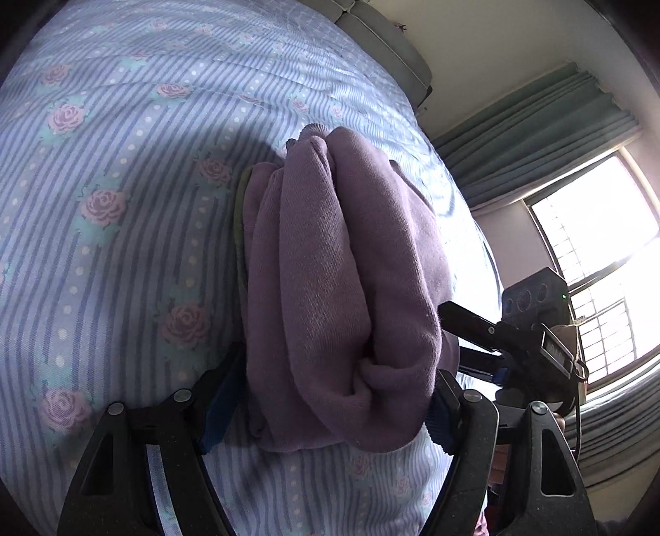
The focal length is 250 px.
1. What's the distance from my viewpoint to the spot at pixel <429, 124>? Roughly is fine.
About 198 cm
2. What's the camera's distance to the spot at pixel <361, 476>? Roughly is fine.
About 13 cm
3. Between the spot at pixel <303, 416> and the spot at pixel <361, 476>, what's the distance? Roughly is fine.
About 9 cm
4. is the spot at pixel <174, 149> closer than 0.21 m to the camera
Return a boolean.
True
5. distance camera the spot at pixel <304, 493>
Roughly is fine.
About 10 cm
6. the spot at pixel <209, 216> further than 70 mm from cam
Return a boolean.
True
